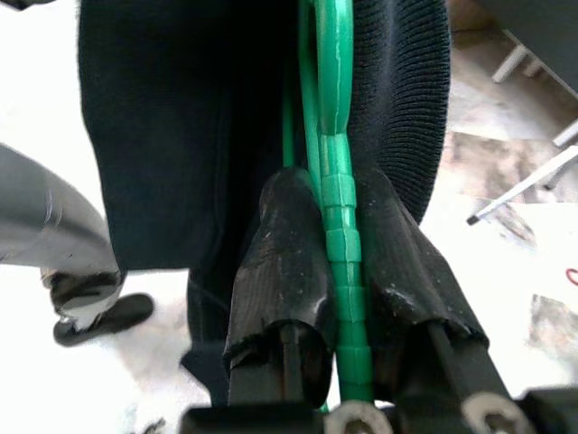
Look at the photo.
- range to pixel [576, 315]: 1013 millimetres
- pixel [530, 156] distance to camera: 1351 millimetres
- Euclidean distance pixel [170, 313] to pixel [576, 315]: 1081 millimetres
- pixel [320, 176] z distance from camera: 75 millimetres
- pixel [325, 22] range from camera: 64 millimetres
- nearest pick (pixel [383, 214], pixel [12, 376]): pixel [383, 214]
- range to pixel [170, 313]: 761 millimetres
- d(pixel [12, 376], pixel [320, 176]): 823 millimetres
